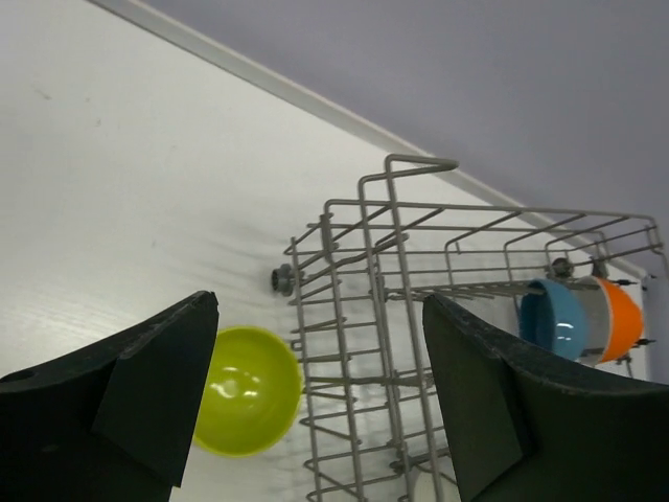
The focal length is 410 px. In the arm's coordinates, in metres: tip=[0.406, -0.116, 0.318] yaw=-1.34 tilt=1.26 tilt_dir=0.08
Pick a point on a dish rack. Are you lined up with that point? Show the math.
Dish rack: at (356, 277)
Spot straight below the gripper: (203, 364)
Error right in the image ≈ 0.162 m
Error up in the image ≈ 0.103 m
Image right, in the arm's axes = (cos(yaw), sin(yaw)) = (cos(-1.34), sin(-1.34)) = (0.229, -0.973)
Image up, in the arm's axes = (-sin(yaw), cos(yaw)) = (0.973, 0.229)
Move = error right * image right + error up * image up = 0.162 * (0.229, -0.973) + 0.103 * (0.973, 0.229) = (0.137, -0.134) m
Target = tip + move = (0.406, -0.116) + (0.137, -0.134) = (0.543, -0.250) m
Length of the move = sqrt(0.137^2 + (-0.134)^2) = 0.192 m
Lined up (within 0.02 m)? 0.192 >= 0.02, so no
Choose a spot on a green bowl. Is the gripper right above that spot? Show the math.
Green bowl: at (249, 405)
Spot straight below the gripper: (203, 364)
Error right in the image ≈ 0.040 m
Error up in the image ≈ -0.038 m
Image right, in the arm's axes = (cos(yaw), sin(yaw)) = (cos(-1.34), sin(-1.34)) = (0.229, -0.973)
Image up, in the arm's axes = (-sin(yaw), cos(yaw)) = (0.973, 0.229)
Move = error right * image right + error up * image up = 0.040 * (0.229, -0.973) + (-0.038) * (0.973, 0.229) = (-0.028, -0.048) m
Target = tip + move = (0.406, -0.116) + (-0.028, -0.048) = (0.378, -0.164) m
Length of the move = sqrt((-0.028)^2 + (-0.048)^2) = 0.056 m
Lined up (within 0.02 m)? 0.056 >= 0.02, so no
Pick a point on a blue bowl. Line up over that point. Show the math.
Blue bowl: at (554, 319)
Spot straight below the gripper: (203, 364)
Error right in the image ≈ 0.338 m
Error up in the image ≈ 0.046 m
Image right, in the arm's axes = (cos(yaw), sin(yaw)) = (cos(-1.34), sin(-1.34)) = (0.229, -0.973)
Image up, in the arm's axes = (-sin(yaw), cos(yaw)) = (0.973, 0.229)
Move = error right * image right + error up * image up = 0.338 * (0.229, -0.973) + 0.046 * (0.973, 0.229) = (0.122, -0.318) m
Target = tip + move = (0.406, -0.116) + (0.122, -0.318) = (0.528, -0.434) m
Length of the move = sqrt(0.122^2 + (-0.318)^2) = 0.341 m
Lined up already (within 0.02 m)? 0.341 >= 0.02, so no
